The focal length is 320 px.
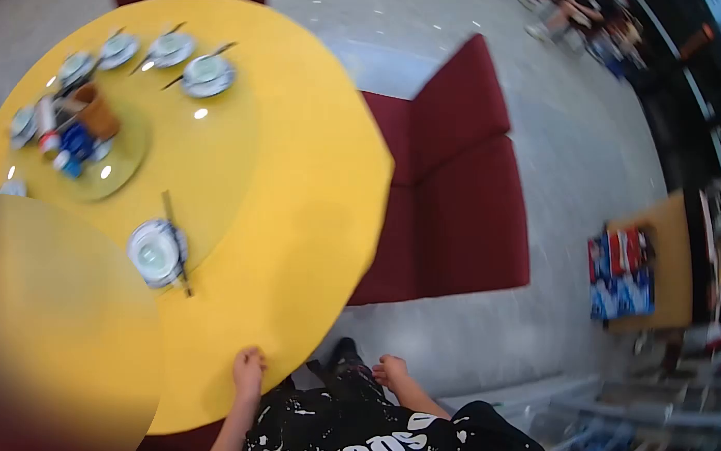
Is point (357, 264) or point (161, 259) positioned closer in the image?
point (161, 259)

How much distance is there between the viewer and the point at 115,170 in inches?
128.43

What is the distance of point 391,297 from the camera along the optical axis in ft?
3.633

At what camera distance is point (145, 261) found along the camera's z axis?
0.585 metres

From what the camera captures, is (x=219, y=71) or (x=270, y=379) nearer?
(x=270, y=379)

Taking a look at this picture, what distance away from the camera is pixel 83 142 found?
603 mm

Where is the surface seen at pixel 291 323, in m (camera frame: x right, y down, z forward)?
(-0.155, 0.228, 0.708)

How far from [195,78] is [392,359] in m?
0.910

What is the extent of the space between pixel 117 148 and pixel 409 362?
1.619 metres

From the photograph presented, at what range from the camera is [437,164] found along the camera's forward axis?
0.974 m

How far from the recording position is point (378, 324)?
5.213ft

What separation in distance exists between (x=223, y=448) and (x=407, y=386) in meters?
0.391

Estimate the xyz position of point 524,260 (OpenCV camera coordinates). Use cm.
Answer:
(41.7, 8.5, 73.0)

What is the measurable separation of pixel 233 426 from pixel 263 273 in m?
0.354

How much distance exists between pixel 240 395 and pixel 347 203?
1.714ft

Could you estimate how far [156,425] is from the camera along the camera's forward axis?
0.590 metres

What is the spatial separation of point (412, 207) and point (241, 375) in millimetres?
797

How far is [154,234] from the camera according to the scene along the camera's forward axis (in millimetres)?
618

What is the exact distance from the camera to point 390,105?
55.00 inches

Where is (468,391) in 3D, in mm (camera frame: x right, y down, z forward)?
(670, 952, 1622)

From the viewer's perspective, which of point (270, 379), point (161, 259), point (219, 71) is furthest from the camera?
point (219, 71)

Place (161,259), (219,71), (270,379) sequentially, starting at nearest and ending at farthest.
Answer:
(161,259), (270,379), (219,71)
